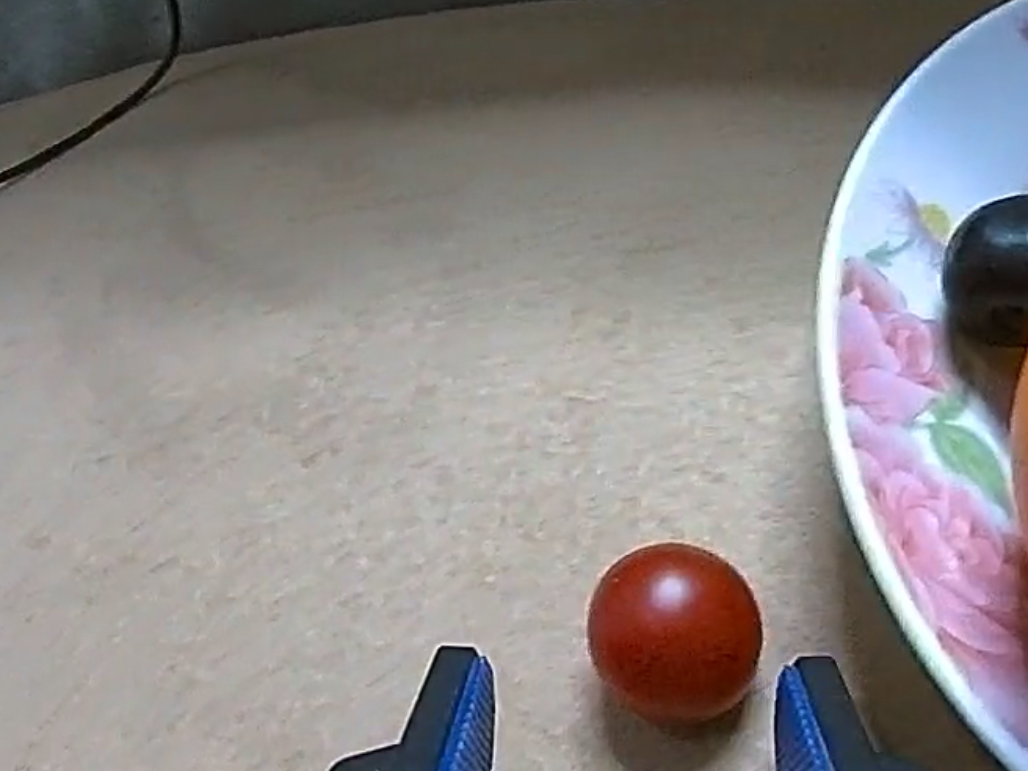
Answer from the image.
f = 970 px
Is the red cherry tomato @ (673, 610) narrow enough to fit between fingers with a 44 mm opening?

Yes

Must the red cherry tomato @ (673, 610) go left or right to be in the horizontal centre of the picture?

Left

